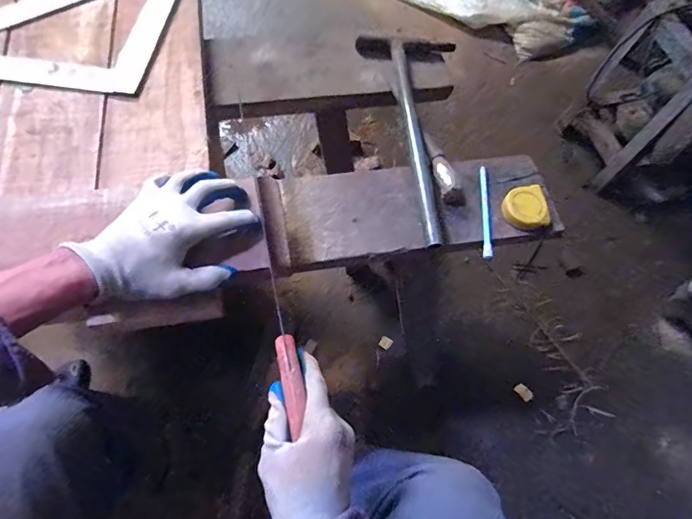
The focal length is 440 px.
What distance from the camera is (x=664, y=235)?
3.602 ft

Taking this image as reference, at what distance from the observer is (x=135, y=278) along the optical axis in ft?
1.364

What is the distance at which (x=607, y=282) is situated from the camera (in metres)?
1.162

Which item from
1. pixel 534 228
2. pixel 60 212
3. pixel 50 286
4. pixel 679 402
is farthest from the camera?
pixel 679 402

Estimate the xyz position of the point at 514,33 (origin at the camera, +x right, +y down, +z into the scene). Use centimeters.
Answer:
(54.6, -73.0, 142.1)

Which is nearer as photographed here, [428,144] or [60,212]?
[60,212]

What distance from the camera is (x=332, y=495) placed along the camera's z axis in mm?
351

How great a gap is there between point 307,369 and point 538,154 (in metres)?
1.218

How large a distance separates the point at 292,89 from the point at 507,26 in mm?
1064

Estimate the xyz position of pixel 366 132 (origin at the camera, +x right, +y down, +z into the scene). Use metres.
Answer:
(0.060, -0.373, 1.290)

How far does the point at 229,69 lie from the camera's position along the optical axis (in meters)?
0.677

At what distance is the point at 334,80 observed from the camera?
27.70 inches

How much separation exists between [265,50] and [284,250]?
0.421 meters

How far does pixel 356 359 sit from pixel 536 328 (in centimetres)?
43.0

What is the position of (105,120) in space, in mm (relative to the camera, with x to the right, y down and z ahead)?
(-318, -184, 583)

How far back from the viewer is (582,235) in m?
1.218

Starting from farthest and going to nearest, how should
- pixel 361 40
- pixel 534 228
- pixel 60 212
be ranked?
pixel 361 40, pixel 534 228, pixel 60 212

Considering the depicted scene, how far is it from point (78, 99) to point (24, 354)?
415 mm

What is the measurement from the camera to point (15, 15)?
65.9 cm

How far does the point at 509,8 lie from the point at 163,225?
4.693 ft

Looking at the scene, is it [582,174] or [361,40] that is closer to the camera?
[361,40]

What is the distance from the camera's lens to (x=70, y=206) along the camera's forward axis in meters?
0.483

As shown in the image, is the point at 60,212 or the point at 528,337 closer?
the point at 60,212
